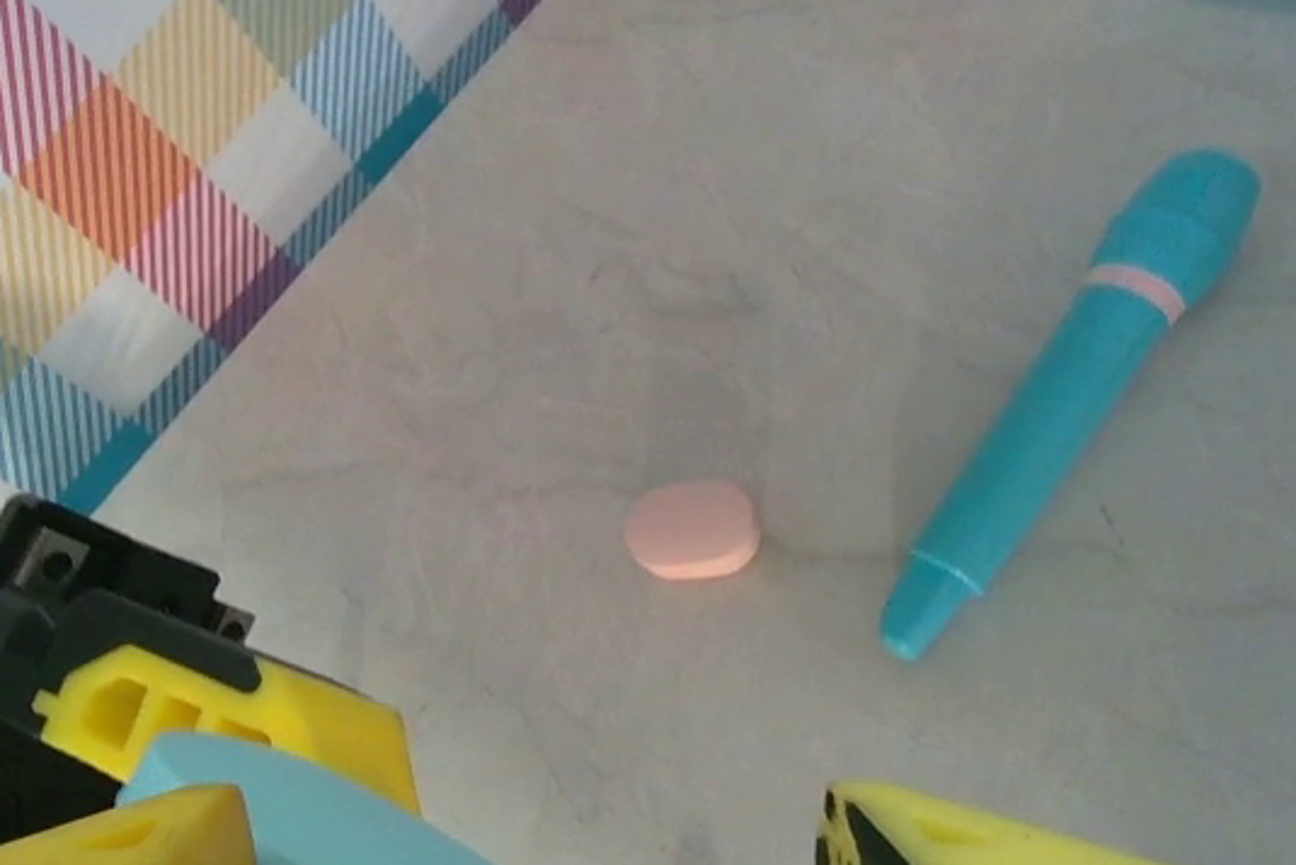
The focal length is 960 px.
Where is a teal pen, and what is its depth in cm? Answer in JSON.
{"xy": [1166, 250], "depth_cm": 36.6}
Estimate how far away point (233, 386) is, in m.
0.658
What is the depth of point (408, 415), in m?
0.570
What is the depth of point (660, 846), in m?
0.390
